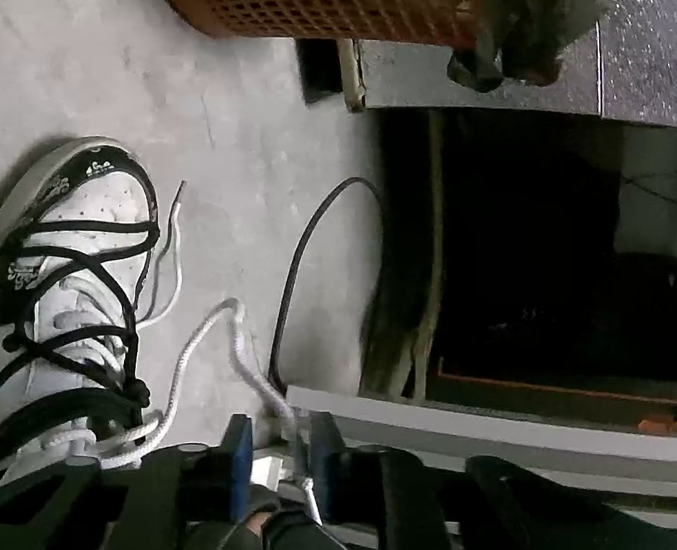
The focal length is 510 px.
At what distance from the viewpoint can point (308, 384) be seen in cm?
63.2

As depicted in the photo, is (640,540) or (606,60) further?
(606,60)

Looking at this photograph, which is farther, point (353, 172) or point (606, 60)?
point (353, 172)

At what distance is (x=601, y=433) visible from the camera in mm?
405

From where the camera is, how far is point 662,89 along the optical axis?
0.417 metres

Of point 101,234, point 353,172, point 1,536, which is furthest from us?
point 353,172

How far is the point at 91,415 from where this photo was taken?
17.8 cm

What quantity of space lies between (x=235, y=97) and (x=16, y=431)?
346mm

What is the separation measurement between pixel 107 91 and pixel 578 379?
74.1 centimetres

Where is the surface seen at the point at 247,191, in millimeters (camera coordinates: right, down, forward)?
(-81, -76, 458)

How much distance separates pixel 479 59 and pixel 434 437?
0.326 metres

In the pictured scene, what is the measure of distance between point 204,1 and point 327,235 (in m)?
0.372

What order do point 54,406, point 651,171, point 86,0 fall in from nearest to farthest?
point 54,406 → point 86,0 → point 651,171

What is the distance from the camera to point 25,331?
0.178 m

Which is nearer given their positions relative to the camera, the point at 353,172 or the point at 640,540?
the point at 640,540

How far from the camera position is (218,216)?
0.417 metres

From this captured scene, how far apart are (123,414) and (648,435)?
42.6cm

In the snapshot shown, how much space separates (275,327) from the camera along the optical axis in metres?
0.534

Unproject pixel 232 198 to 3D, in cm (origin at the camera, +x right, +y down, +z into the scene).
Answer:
(-9.0, -6.7, 43.5)

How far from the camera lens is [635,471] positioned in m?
0.381

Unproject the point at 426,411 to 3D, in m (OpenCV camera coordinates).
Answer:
(0.083, 0.125, 0.462)

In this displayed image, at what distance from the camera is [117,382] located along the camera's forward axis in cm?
20.4

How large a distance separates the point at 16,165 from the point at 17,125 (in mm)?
21
